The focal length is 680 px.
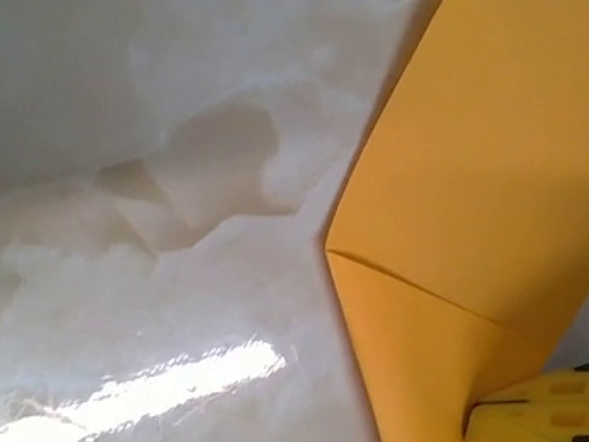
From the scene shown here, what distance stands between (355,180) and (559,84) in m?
0.075

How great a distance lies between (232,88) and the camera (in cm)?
14.0

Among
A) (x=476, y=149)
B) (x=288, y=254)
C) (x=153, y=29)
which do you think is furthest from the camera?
(x=476, y=149)

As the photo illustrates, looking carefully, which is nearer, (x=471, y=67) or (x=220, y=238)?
(x=220, y=238)

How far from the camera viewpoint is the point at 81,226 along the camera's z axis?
127mm

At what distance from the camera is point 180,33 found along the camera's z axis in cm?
13.1

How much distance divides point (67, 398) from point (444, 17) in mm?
123

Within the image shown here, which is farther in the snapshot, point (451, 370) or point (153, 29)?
point (451, 370)

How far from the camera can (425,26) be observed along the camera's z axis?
0.545 feet

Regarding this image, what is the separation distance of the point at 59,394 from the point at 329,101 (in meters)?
0.085

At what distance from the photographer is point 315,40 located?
0.489 feet

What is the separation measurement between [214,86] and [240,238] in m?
0.033

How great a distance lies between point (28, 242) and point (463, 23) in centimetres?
11.6

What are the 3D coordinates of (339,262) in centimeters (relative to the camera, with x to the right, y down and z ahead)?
(1.1, 1.0, 16.3)

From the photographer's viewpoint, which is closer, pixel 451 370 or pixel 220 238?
pixel 220 238

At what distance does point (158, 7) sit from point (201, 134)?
25 millimetres

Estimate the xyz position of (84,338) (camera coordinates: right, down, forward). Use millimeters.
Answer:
(-41, 23, 131)

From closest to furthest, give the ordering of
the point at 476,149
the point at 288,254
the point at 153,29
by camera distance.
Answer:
the point at 153,29, the point at 288,254, the point at 476,149

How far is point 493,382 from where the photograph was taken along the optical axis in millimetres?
207

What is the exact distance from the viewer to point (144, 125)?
0.429ft

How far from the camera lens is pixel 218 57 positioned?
137mm

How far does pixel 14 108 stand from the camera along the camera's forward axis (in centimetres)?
11.7

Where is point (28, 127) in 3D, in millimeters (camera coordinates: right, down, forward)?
(-47, -16, 119)
